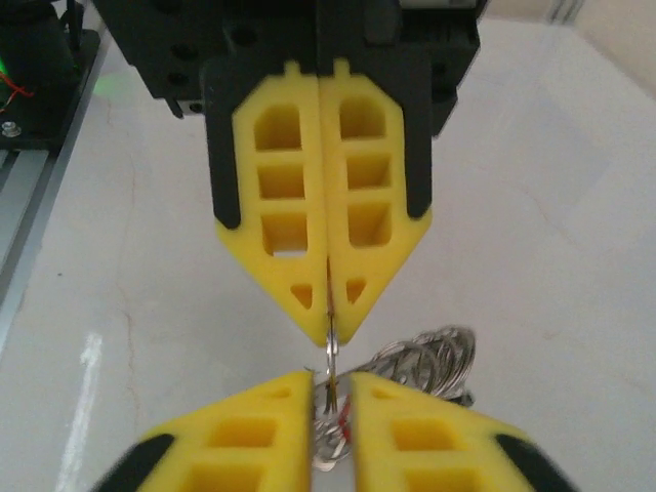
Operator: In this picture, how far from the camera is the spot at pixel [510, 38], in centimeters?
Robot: I'd say 61.9 cm.
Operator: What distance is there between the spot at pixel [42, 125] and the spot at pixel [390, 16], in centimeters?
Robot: Just about 36.1 cm.
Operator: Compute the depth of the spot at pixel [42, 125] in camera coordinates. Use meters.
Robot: I'd estimate 0.340 m.
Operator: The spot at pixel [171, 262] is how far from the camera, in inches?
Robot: Maybe 11.0 in.
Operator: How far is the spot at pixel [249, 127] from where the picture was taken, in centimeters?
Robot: The spot at pixel [249, 127] sits about 9.0 cm away.
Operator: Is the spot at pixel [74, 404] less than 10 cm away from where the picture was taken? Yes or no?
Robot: No.
